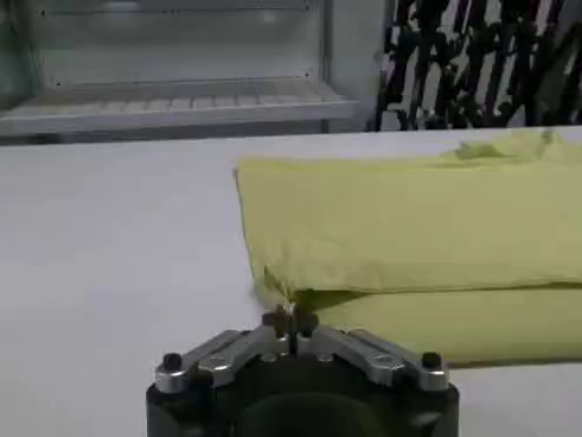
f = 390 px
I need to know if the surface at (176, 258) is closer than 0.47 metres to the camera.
yes
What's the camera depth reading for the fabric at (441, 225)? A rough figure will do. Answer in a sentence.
Its depth is about 0.33 metres.
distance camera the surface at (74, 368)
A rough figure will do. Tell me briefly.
Roughly 0.19 metres from the viewpoint.
